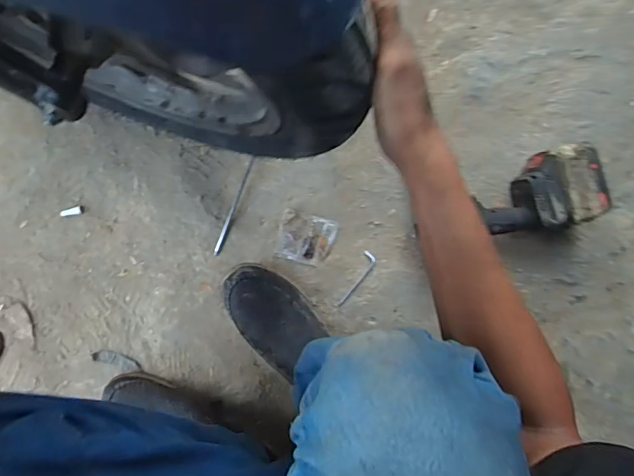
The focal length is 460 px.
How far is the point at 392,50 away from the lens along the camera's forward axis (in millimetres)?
324

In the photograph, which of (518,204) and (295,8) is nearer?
(295,8)

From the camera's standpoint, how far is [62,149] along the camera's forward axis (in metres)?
0.627

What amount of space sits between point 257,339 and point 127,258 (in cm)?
22.7

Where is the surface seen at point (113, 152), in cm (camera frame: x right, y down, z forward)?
(-29.3, -12.2, 64.8)

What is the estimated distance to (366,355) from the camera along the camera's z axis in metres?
0.245

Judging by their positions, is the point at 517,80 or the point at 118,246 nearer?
the point at 118,246

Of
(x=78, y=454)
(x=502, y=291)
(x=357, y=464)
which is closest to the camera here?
(x=357, y=464)

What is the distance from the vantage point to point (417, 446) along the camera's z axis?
20.0 cm

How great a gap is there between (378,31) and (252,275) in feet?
1.254

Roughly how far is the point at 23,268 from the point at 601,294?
0.896 m

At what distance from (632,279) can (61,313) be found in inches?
35.60

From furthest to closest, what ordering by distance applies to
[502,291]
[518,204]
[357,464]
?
[518,204]
[502,291]
[357,464]

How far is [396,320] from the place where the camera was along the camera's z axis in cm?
72.2

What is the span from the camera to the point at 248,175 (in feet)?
2.232

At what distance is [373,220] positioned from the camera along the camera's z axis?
725 mm

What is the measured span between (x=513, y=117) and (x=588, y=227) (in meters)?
0.216

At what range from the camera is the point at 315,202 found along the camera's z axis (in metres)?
0.705

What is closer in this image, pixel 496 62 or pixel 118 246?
pixel 118 246

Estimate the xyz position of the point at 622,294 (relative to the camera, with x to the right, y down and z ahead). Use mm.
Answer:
(502, 92, 794)

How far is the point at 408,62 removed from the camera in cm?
32.7

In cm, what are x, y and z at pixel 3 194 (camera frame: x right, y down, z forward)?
(-44.0, -6.0, 62.2)

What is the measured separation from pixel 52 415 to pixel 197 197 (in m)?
0.394
